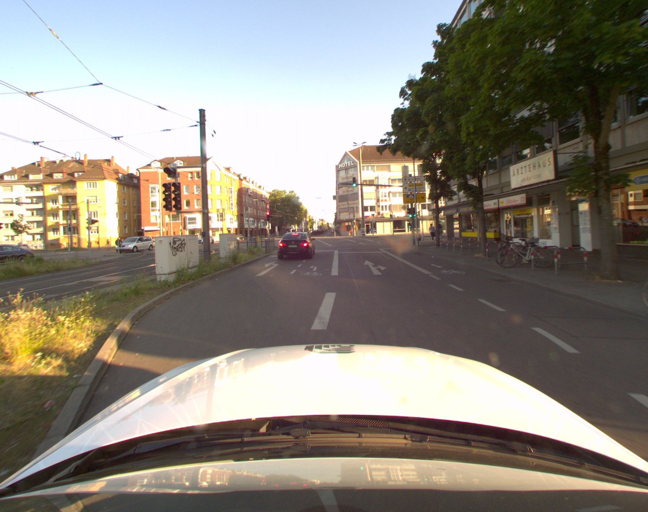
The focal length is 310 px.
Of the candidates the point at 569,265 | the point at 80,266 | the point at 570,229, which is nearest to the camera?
the point at 569,265

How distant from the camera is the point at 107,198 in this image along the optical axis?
67651 mm

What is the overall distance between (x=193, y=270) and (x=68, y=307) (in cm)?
290

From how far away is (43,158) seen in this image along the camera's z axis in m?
74.5

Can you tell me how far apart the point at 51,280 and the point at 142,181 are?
65.6 metres

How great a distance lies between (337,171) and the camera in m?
72.7

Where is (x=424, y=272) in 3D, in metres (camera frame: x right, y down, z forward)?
(3.67, 0.56, 11.18)

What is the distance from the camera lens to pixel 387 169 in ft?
224

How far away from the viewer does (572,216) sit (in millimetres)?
15502

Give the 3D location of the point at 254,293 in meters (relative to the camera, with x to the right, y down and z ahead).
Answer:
(-1.78, 0.92, 8.03)

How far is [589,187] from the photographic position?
777 centimetres

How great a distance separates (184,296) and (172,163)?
262 inches

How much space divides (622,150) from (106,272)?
70.4 feet

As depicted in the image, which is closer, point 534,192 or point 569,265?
point 569,265

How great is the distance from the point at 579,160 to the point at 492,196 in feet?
36.0

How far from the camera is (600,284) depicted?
770 centimetres

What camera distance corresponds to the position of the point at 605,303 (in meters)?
6.03

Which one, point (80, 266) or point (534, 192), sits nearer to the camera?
point (534, 192)

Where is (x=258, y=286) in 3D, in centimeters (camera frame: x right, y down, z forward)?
(-190, 83, 900)

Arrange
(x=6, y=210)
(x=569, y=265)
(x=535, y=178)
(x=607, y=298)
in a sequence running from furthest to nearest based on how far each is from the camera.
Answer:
(x=6, y=210) > (x=535, y=178) > (x=569, y=265) > (x=607, y=298)

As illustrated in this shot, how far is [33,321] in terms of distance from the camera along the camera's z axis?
14.3ft

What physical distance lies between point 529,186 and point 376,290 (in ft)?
38.7

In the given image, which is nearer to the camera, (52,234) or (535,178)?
(535,178)
